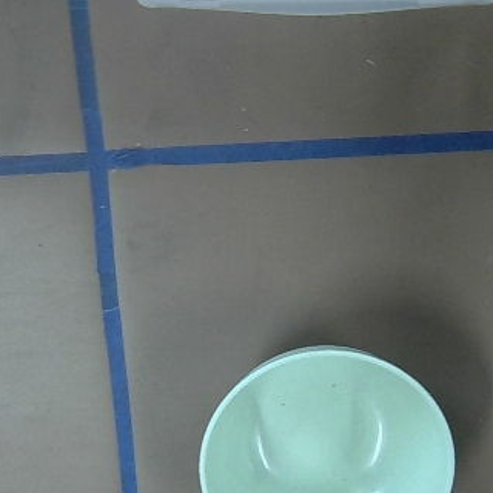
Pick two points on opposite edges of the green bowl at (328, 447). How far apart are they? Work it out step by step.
Real size ≈ 13.3 cm
Opposite edges: (201, 462), (453, 462)
Size in pixels = 453 - 201 = 252 px
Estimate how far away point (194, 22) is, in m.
0.37
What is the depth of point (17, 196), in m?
0.40
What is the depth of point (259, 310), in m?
0.41
